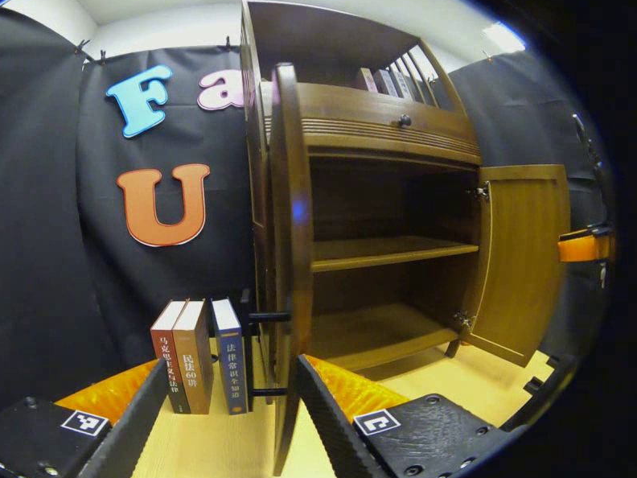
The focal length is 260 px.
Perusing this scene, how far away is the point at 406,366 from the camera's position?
0.605 metres

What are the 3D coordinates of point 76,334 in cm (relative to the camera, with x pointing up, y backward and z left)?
(-31.2, -42.6, 64.6)

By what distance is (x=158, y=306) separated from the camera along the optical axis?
2.316ft

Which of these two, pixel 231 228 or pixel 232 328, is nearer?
pixel 232 328

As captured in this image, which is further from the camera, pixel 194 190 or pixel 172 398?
pixel 194 190

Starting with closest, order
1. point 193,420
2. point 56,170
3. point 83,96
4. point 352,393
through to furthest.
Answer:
point 352,393 < point 193,420 < point 56,170 < point 83,96

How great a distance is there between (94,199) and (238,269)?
54.8cm

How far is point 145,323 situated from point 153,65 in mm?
1114

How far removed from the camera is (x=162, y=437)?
0.274 meters

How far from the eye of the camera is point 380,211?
0.838 meters

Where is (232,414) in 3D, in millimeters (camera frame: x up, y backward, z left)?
(-410, -390, 140)

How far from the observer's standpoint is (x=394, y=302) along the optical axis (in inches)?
36.36

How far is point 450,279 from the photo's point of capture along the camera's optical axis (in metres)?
0.692

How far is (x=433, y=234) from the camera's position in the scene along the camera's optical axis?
765mm

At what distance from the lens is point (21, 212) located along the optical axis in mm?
293

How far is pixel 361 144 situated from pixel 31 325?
2.842 feet

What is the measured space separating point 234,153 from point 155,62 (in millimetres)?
561

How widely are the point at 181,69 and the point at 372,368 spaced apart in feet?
4.177

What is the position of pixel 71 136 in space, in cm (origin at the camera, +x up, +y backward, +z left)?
(38.4, -44.4, 70.2)

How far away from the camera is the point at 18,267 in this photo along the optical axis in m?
0.274

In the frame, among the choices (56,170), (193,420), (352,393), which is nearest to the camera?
(352,393)

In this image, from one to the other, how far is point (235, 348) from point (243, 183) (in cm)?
59.7

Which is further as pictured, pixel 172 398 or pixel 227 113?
pixel 227 113
